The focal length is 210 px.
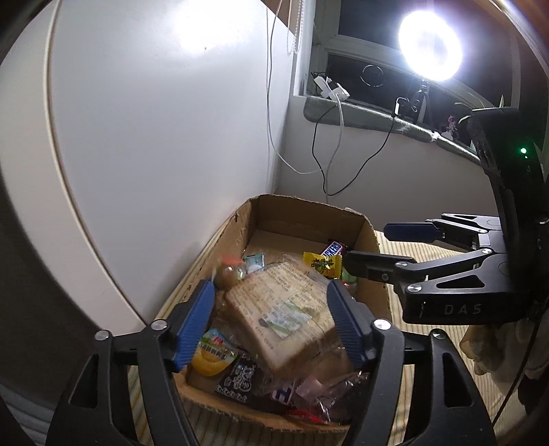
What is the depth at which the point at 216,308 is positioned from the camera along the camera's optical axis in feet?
0.655

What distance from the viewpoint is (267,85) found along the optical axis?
0.368 m

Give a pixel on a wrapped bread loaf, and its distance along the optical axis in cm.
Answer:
[281,308], 16.6 cm

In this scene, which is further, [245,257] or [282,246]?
[282,246]

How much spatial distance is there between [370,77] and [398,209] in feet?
3.284

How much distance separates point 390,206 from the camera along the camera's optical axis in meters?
0.644

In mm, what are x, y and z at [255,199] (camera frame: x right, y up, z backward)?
(-20, 40, -291)

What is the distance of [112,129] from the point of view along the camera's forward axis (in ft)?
0.344

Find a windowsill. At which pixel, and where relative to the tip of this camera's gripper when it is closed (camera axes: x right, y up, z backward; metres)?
(360, 113), offset (0.263, 0.370, -0.383)

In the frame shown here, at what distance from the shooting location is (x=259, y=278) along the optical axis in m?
0.204

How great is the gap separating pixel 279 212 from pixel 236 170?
0.376ft

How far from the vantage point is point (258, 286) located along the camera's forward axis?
196 mm

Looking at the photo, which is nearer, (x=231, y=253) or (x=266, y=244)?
(x=231, y=253)

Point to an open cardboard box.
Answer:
(308, 212)

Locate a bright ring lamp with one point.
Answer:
(430, 44)

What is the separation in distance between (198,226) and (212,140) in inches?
4.56

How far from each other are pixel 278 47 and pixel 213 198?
0.379 m

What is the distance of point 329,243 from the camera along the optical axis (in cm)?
31.1

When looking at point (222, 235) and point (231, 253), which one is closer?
point (222, 235)

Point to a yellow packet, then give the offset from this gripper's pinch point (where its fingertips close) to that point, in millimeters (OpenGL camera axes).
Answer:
[322, 264], offset (61, -7, -107)

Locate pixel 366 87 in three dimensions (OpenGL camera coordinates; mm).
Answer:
(627, 913, -1053)

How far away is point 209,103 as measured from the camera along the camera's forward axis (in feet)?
0.698

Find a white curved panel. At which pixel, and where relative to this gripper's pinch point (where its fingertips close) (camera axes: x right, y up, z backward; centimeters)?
(154, 137), offset (-10.0, 11.3, -2.1)
